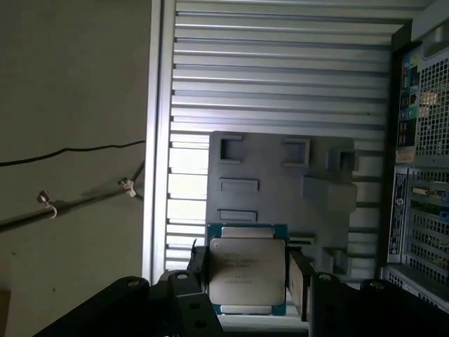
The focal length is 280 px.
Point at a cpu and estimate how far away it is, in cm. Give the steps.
Position in the image: (247, 269)
Opposite edges: (246, 313), (248, 226)
Size in the image = √((248 − 246)² + (313 − 226)²) = 87 px
Actual size ≈ 5.0 cm
Depth = focal length × actual size / size in the image = 280 × 5.0 / 87 = 16.1 cm
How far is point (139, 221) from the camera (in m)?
1.255
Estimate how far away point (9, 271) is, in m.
1.292
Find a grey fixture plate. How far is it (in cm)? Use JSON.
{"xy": [280, 182], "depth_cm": 41.6}
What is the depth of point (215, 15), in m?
0.416
